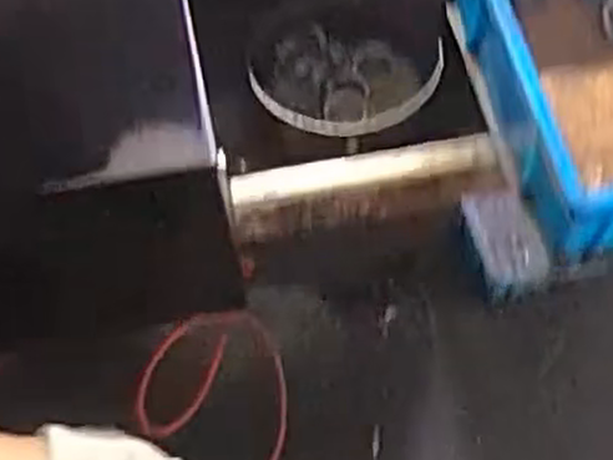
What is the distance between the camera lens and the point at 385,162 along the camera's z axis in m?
0.846

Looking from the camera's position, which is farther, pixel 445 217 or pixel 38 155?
pixel 445 217

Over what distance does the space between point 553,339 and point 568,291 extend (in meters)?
0.096

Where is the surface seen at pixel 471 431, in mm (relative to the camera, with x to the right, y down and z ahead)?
(283, 346, 1540)

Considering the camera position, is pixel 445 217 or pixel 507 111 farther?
pixel 445 217

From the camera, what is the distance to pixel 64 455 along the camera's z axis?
47.6 centimetres

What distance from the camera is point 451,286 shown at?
1529mm

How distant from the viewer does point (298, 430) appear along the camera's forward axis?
157.0 cm

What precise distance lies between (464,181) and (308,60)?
228 mm

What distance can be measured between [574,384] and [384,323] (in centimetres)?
33.5

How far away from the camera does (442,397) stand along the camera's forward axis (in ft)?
5.082

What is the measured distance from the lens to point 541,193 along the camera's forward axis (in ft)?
2.537

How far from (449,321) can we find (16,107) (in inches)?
44.08

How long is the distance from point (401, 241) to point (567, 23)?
25.47 inches

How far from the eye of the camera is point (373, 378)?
1.570 m

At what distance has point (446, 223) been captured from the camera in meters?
1.507

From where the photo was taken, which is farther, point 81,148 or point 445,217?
point 445,217

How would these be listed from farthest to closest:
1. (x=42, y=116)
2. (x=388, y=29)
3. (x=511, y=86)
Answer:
(x=388, y=29) → (x=511, y=86) → (x=42, y=116)

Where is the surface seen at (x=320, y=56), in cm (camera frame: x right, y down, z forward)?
(1.6, -18.1, 97.0)

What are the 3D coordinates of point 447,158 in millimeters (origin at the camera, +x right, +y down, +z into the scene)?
(131, -65, 843)

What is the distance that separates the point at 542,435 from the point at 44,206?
116.6 centimetres

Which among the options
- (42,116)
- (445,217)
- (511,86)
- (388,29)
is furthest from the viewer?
(445,217)

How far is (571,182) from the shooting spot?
687 millimetres
